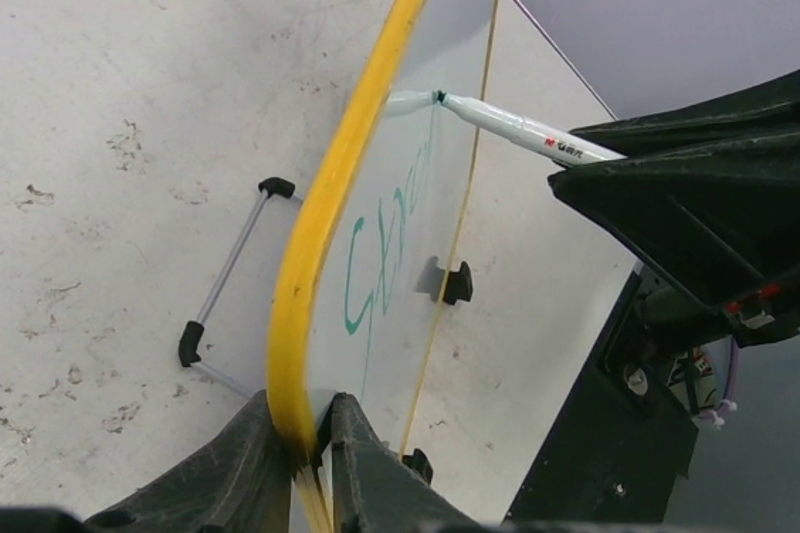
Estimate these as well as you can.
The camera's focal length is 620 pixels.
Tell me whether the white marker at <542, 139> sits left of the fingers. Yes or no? no
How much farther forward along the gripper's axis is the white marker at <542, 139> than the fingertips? 4.5 inches along the approach axis.
